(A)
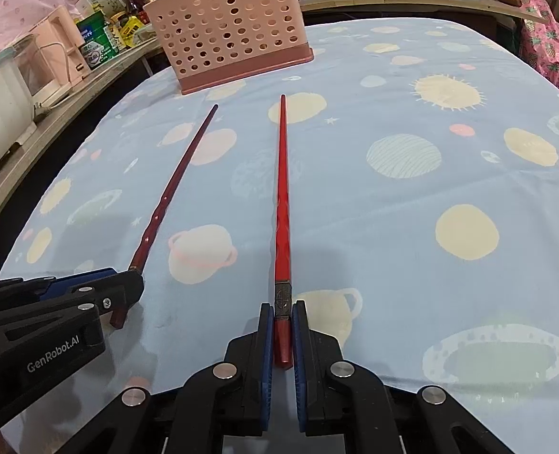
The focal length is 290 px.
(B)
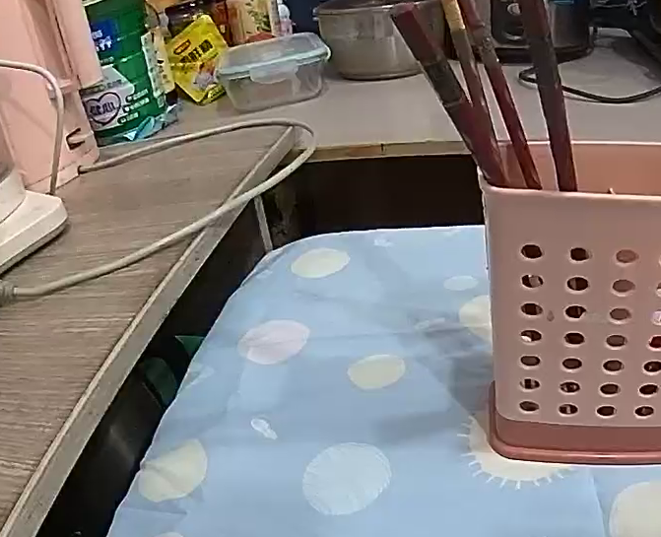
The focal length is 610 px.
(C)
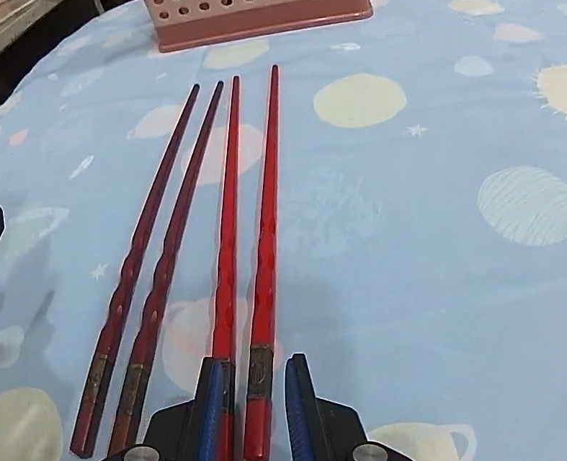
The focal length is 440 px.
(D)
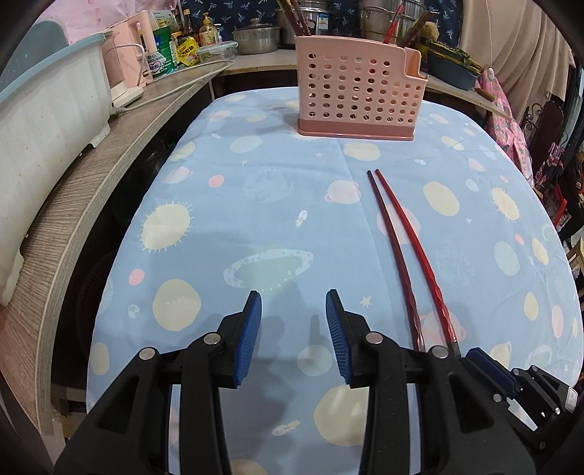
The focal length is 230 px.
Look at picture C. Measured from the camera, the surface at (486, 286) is 150 millimetres away.
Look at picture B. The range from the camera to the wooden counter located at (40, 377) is 320 millimetres.
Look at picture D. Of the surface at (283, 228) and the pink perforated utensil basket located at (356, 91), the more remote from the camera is the pink perforated utensil basket located at (356, 91).
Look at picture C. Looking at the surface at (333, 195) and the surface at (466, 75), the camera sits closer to the surface at (333, 195).
